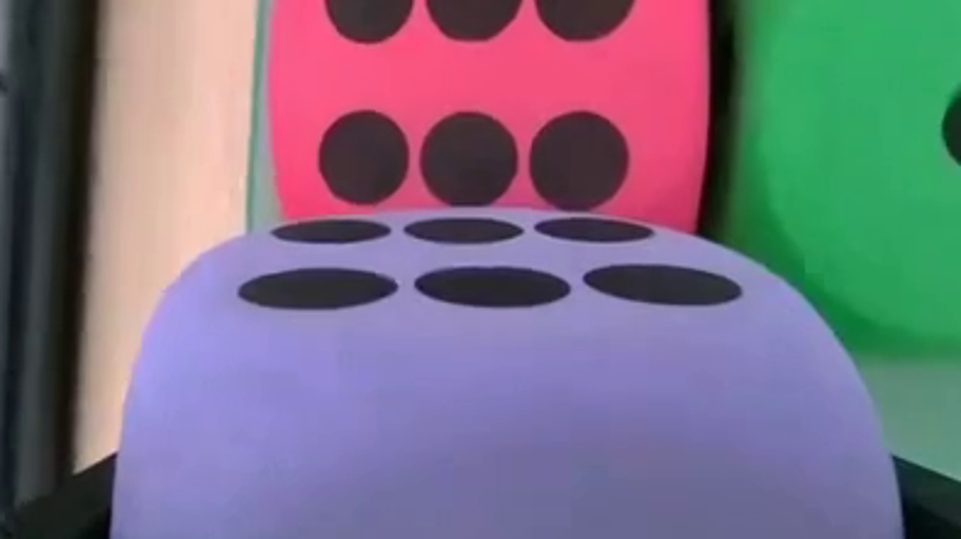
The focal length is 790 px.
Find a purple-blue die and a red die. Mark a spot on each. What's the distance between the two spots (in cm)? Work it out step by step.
Purple-blue die: pixel (503, 520), depth ~ 6.2 cm
Red die: pixel (489, 45), depth ~ 10.1 cm
Offset across the image ~ 5.1 cm
Depth offset = 10.1 - 6.2 = 3.9 cm
Total distance = sqrt(offset across the image**2 + depth offset**2) = sqrt(5.1**2 + 3.9**2) = 6.4 cm
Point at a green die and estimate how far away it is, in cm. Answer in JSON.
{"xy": [959, 191], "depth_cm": 9.4}
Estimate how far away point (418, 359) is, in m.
0.067
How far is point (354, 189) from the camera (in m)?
0.106
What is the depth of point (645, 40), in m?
0.098
